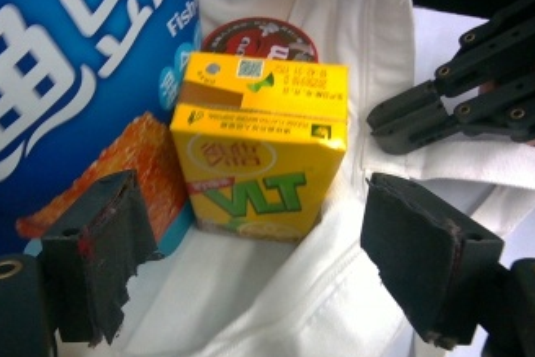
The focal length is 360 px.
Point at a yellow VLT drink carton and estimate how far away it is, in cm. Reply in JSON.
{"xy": [260, 127], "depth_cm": 12.6}
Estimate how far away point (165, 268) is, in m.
0.212
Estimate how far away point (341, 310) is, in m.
0.127
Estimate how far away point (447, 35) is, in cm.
28.5
